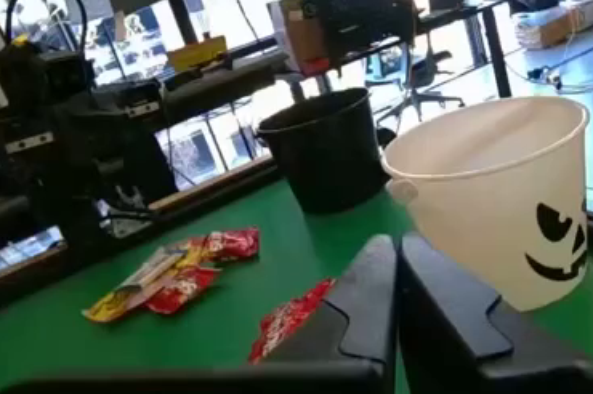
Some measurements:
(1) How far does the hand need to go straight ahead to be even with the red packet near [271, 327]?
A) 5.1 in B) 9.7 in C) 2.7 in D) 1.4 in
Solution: B
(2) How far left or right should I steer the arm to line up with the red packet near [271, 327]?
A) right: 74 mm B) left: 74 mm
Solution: B
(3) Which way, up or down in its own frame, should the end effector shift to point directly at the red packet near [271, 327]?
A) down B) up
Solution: A
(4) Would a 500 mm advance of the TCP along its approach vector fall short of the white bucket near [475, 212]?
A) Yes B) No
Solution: B
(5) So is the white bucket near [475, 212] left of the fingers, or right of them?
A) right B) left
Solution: A
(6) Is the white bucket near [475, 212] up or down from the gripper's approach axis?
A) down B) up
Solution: A
